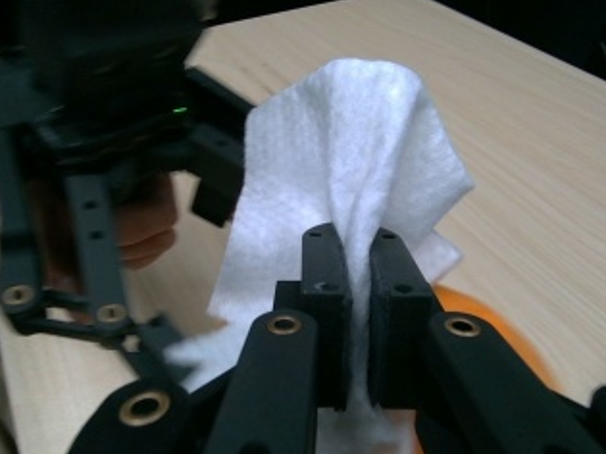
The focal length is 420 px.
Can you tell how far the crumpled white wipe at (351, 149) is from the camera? 99 mm
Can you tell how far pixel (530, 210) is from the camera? 314 mm
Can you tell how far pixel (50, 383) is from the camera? 213 mm
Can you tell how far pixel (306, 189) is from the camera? 117 mm
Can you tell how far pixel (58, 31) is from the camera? 111 mm
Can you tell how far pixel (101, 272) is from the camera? 118 mm
